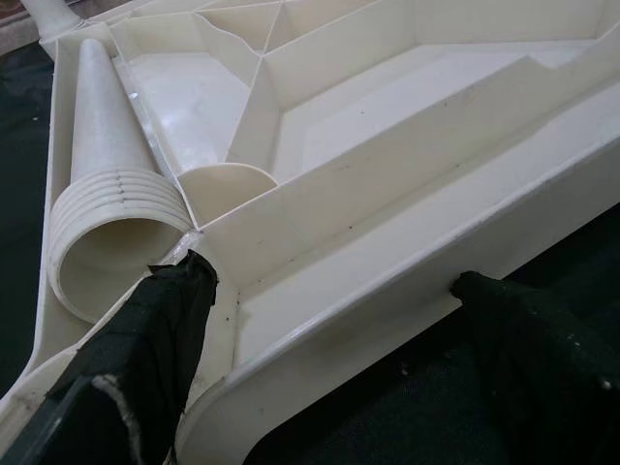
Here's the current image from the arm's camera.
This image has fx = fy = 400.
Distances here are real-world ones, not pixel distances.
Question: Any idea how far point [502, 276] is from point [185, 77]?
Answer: 25.5 cm.

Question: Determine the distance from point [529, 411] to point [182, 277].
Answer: 7.3 cm.

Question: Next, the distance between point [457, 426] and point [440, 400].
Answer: 0.7 cm.

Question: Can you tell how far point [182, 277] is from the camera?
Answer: 8.4 cm.

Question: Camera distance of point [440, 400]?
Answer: 10.1 cm.

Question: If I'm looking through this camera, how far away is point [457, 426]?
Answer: 9.6 cm.

